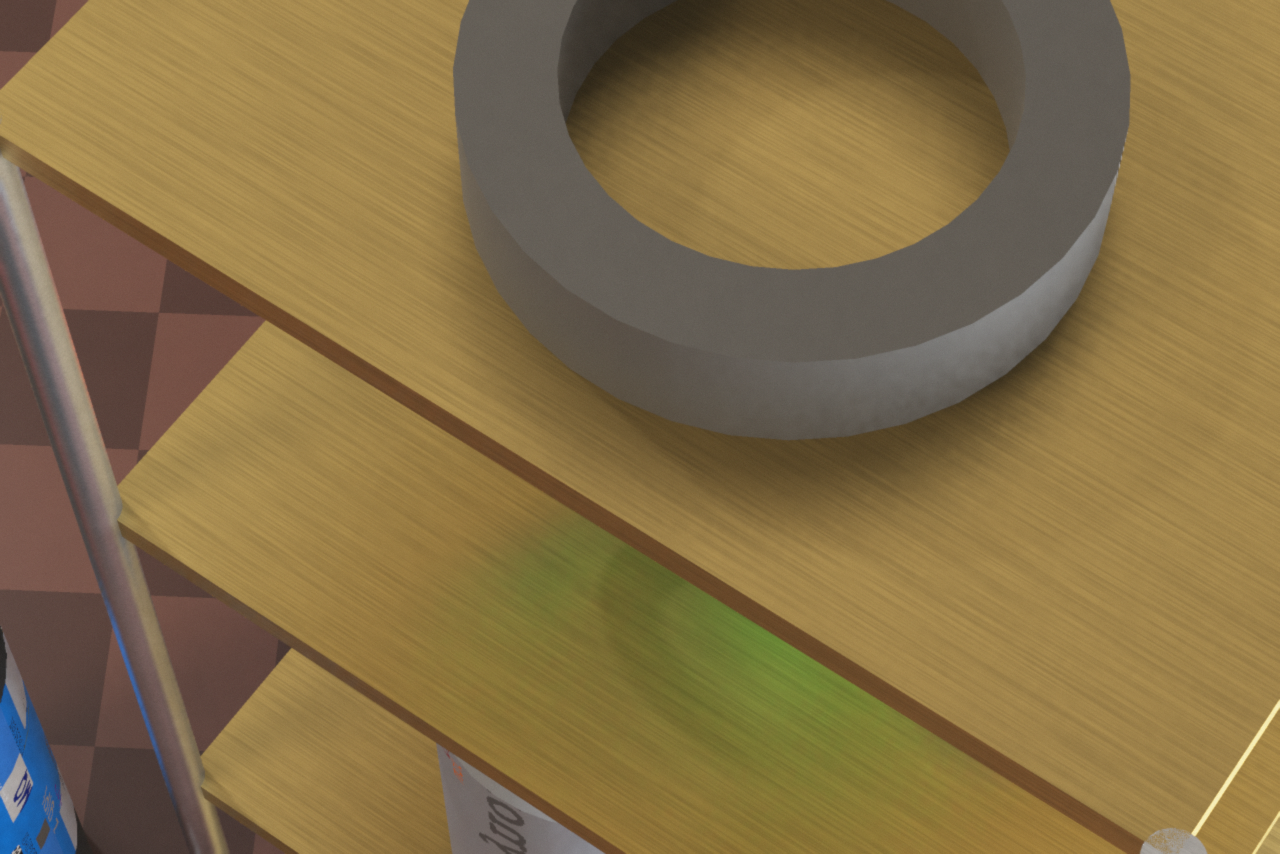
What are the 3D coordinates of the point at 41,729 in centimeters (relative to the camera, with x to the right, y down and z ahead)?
(-16.0, 8.1, 83.4)

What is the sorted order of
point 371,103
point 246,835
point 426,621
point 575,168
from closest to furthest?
point 575,168 < point 371,103 < point 426,621 < point 246,835

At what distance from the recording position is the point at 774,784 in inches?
24.36

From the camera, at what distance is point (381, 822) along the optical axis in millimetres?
764

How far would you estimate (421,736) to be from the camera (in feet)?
2.54

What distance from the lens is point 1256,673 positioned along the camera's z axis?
47.7 cm

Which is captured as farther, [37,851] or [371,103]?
[37,851]

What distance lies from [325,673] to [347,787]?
3.2 cm

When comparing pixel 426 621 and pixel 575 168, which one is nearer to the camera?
pixel 575 168

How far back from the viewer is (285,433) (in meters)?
0.66

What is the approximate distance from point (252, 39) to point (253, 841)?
0.43 m

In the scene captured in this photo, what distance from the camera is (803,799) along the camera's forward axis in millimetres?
617

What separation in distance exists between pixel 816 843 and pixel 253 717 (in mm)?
212

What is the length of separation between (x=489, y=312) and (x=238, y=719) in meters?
0.29

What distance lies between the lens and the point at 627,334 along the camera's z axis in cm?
48.3

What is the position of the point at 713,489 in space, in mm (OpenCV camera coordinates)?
(12, 10, 494)

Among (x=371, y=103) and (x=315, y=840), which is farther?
(x=315, y=840)

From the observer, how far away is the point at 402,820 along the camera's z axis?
76.5 cm

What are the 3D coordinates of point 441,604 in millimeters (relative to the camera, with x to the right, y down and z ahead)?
(-41, 36, 639)

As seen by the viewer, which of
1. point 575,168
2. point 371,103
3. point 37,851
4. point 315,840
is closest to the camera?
point 575,168

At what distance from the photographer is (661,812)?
61.6 cm

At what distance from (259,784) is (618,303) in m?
0.32

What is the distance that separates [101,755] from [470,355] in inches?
18.13
